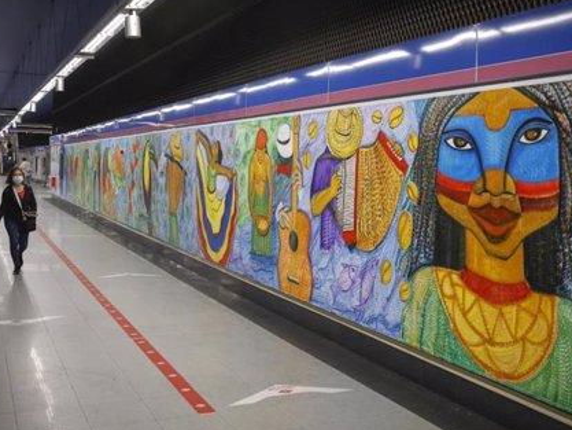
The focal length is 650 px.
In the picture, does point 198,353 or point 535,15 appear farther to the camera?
point 198,353

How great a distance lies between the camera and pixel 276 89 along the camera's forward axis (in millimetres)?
7081

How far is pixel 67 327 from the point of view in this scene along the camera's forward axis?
20.8 feet

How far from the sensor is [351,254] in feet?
18.6

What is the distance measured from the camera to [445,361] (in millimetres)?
4555

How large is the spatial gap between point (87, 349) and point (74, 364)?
433mm

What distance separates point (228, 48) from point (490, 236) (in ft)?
17.7

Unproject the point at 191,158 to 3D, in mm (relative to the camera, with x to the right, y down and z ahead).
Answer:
(-1401, -829, 9661)

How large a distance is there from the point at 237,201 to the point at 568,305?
4961 mm

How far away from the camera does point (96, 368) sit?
5.10m

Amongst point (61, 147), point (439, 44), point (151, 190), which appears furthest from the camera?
point (61, 147)

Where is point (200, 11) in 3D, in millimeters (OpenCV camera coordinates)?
(-1199, -2855, 9252)

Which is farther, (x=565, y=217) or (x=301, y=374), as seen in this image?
(x=301, y=374)

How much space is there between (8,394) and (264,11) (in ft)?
16.7

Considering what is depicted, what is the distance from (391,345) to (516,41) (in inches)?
95.2

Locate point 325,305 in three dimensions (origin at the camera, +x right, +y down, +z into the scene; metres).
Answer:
(0.37, 0.85, 6.10)

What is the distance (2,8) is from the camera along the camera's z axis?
11.8m

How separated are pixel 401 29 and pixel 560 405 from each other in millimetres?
3012

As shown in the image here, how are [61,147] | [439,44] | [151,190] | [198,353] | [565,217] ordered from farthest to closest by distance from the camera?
1. [61,147]
2. [151,190]
3. [198,353]
4. [439,44]
5. [565,217]

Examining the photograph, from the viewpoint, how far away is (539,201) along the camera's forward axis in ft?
12.4

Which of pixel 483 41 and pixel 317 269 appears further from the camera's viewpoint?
pixel 317 269

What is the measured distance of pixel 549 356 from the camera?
373 centimetres

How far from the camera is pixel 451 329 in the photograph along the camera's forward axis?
447 cm
